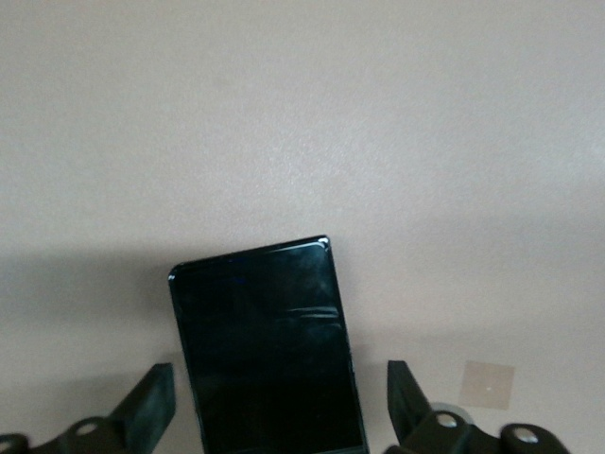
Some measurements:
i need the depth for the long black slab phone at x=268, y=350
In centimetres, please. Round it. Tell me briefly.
The depth of the long black slab phone at x=268, y=350 is 15 centimetres.

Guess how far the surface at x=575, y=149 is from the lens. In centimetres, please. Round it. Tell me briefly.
From the viewpoint of this photo, the surface at x=575, y=149 is 19 centimetres away.

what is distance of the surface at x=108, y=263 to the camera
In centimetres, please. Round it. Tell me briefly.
From the lens, the surface at x=108, y=263 is about 16 centimetres away.

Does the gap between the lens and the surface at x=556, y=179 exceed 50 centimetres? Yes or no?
no

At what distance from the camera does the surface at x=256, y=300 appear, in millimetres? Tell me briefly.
The range from the camera to the surface at x=256, y=300 is 149 millimetres.

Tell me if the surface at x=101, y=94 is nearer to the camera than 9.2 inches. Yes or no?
yes

